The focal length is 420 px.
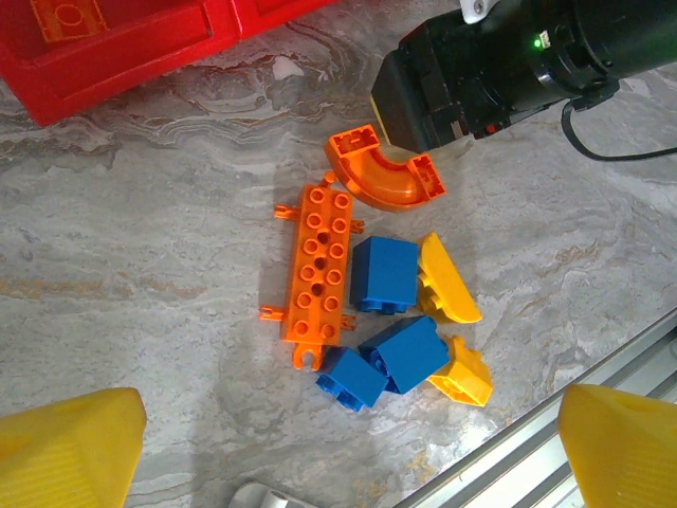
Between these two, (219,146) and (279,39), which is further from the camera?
(279,39)

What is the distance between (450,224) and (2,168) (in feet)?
0.91

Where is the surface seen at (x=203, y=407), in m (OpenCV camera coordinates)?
(-0.078, 0.085, 0.229)

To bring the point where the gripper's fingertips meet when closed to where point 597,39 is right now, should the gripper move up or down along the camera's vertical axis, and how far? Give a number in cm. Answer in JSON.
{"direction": "up", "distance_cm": 12.0}

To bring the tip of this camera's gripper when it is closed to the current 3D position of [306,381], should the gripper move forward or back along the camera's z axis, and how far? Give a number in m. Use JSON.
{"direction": "forward", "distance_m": 0.157}

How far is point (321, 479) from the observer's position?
24.1 centimetres

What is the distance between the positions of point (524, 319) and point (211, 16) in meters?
0.29

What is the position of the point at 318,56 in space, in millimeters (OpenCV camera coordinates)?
(-18, -144, 301)

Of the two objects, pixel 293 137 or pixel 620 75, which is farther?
pixel 293 137

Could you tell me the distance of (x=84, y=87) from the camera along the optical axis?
212 mm

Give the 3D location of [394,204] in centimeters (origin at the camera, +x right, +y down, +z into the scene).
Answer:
(3.4, -3.4, 28.2)

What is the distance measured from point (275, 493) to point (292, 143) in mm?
211

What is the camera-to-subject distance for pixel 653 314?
0.35 m

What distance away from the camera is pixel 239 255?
0.830 ft

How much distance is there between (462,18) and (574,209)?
0.696 feet

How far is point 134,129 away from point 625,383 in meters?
0.41

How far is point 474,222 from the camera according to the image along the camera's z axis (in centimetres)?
31.4

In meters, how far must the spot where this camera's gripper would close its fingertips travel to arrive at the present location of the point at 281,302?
0.17

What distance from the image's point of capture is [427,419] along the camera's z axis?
0.27 meters

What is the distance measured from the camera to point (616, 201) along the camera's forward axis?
1.214 ft

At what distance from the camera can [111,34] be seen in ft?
0.69

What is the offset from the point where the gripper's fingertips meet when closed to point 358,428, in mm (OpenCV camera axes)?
(8, 71, 161)

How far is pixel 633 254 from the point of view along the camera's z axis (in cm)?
36.3

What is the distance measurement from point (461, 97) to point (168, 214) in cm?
17.7

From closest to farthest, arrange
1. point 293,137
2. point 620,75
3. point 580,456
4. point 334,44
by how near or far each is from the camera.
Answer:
1. point 580,456
2. point 620,75
3. point 293,137
4. point 334,44

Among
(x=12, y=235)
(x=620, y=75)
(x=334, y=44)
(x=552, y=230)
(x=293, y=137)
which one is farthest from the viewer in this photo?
(x=552, y=230)

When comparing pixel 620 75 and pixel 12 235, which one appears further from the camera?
pixel 12 235
